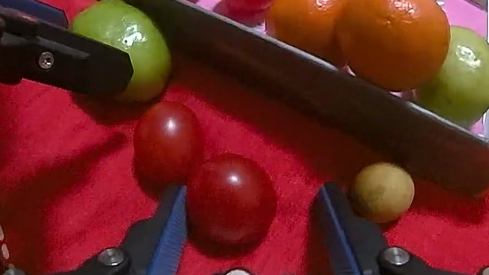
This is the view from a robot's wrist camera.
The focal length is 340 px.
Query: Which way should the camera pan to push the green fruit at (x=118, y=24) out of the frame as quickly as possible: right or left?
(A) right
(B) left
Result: A
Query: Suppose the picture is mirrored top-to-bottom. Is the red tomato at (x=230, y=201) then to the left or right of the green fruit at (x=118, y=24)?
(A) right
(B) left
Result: A
